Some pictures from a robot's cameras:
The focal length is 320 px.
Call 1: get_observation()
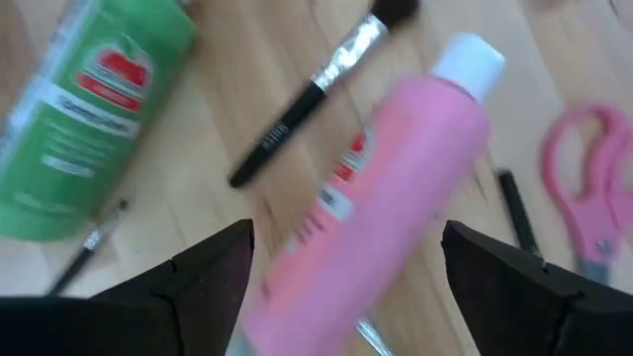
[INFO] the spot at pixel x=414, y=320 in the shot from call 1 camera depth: 17.2 centimetres
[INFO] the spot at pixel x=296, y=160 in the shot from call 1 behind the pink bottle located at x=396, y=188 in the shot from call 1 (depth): 5.0 centimetres
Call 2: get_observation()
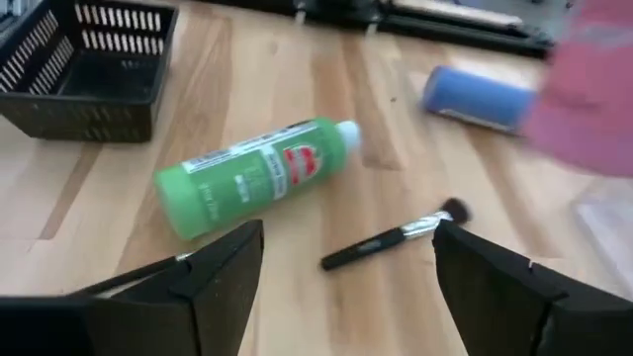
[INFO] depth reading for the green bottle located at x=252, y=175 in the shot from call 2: 21.2 centimetres
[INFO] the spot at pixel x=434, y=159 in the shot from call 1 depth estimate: 12.7 centimetres
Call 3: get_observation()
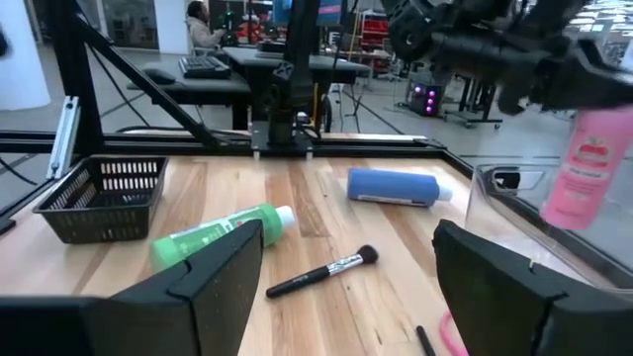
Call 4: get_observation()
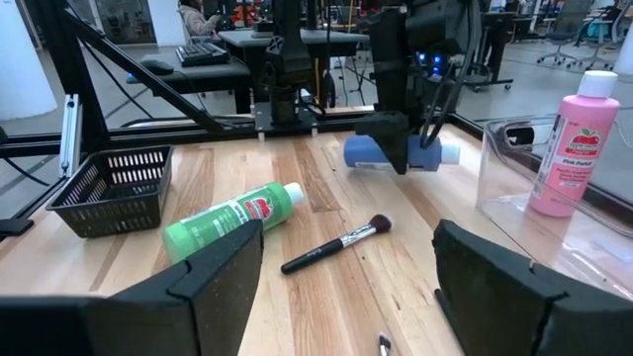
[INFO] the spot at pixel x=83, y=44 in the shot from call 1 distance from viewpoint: 13.8 centimetres
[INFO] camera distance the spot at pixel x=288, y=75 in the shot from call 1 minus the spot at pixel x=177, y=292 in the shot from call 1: 11.7 centimetres
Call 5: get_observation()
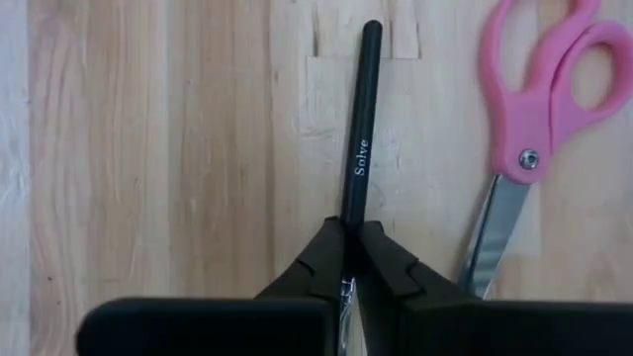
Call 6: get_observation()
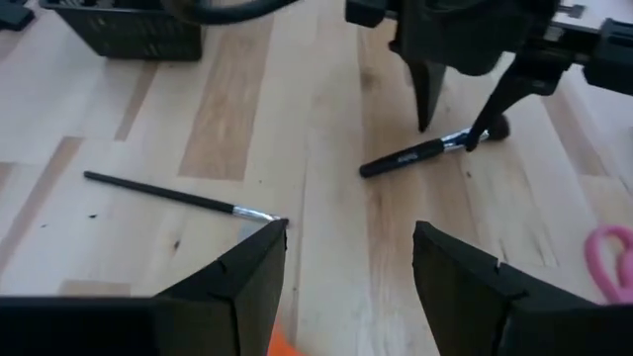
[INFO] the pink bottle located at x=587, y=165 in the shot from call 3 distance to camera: 32.1 centimetres
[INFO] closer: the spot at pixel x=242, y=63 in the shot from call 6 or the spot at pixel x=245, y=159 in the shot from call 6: The spot at pixel x=245, y=159 in the shot from call 6
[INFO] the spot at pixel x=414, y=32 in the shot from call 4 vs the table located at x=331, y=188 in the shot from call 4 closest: The spot at pixel x=414, y=32 in the shot from call 4
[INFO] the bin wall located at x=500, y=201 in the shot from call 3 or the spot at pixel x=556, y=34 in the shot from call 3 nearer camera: The spot at pixel x=556, y=34 in the shot from call 3
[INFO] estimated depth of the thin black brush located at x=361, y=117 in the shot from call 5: 9.3 centimetres
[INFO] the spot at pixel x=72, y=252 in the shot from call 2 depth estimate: 20.1 centimetres
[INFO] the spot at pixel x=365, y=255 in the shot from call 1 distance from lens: 13.1 centimetres
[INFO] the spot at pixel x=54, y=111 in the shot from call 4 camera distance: 358.2 centimetres
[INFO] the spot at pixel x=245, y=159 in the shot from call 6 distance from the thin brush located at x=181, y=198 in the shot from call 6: 5.2 centimetres
